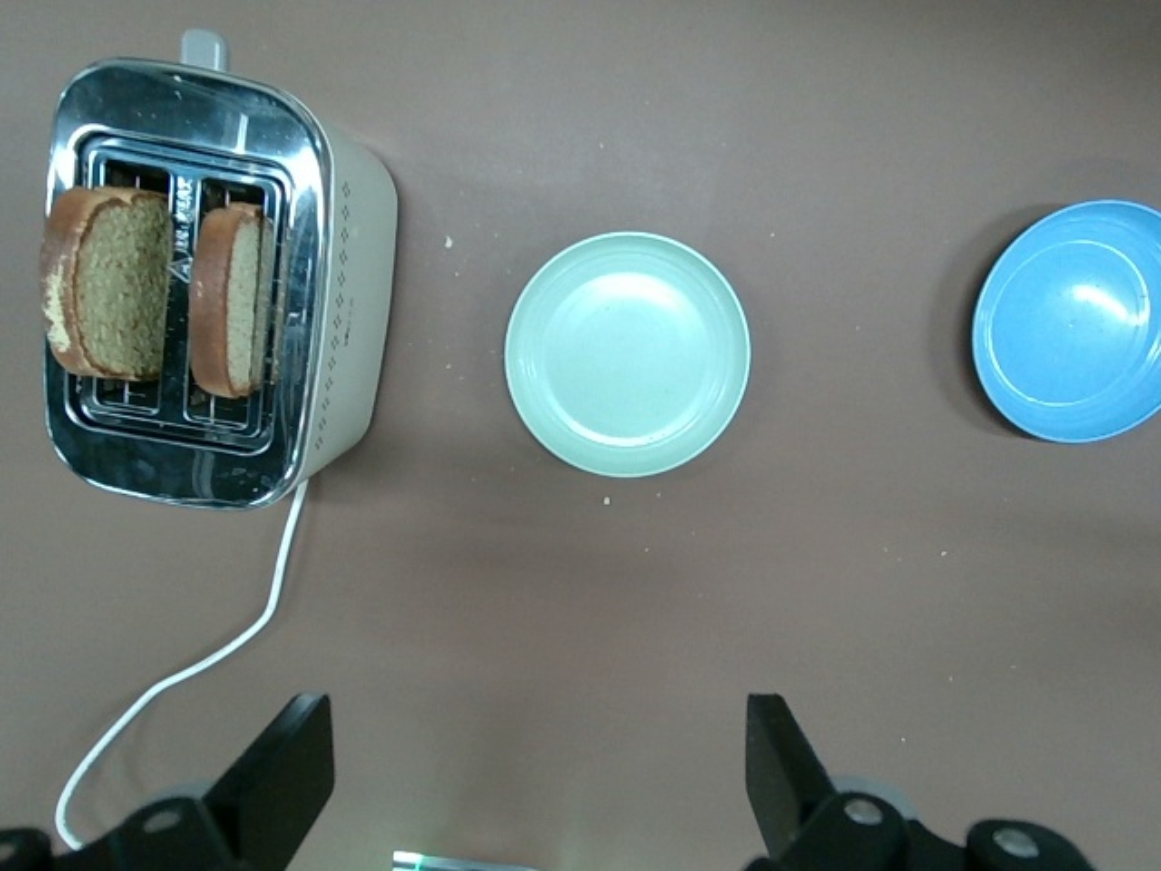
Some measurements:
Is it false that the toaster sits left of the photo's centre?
no
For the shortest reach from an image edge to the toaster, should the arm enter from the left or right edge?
left
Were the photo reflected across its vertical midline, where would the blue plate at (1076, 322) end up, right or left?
left
